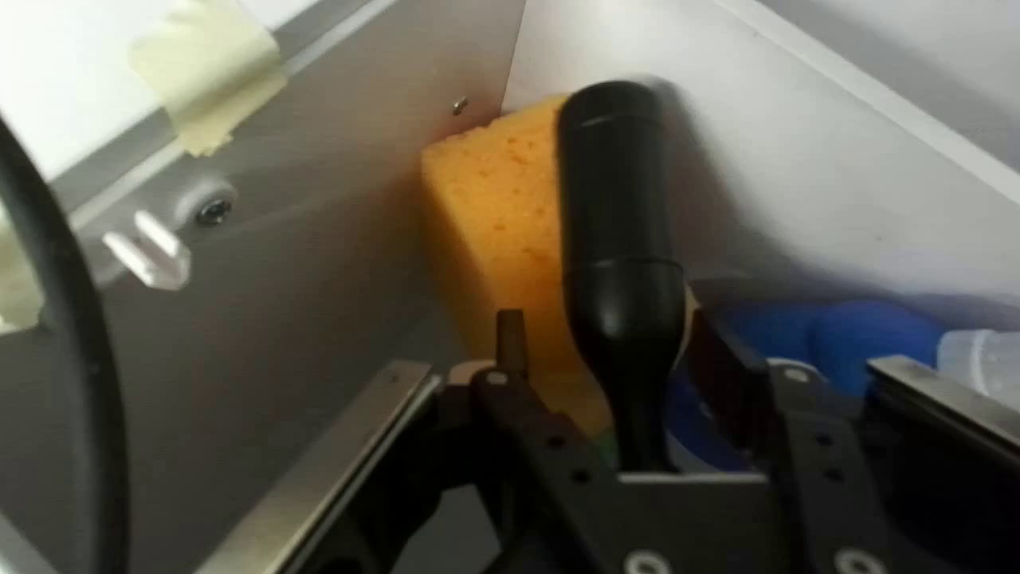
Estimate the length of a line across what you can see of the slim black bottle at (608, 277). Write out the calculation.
True size ≈ 3.3 cm
Endpoints: (563, 280), (685, 274)
Size in pixels = sqrt((685 - 563)^2 + (280 - 274)^2) = 122 px
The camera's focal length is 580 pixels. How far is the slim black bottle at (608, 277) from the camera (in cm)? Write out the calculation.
Distance from the camera = focal length * true size / size in pixels = 580 * 3.3 / 122 = 15.7 cm
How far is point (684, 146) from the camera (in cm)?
19.1
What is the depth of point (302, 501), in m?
0.088
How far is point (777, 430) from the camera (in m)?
0.102
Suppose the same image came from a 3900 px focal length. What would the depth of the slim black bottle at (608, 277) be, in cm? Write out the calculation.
Distance from the camera = focal length * true size / size in pixels = 3900 * 3.3 / 122 = 105.5 cm
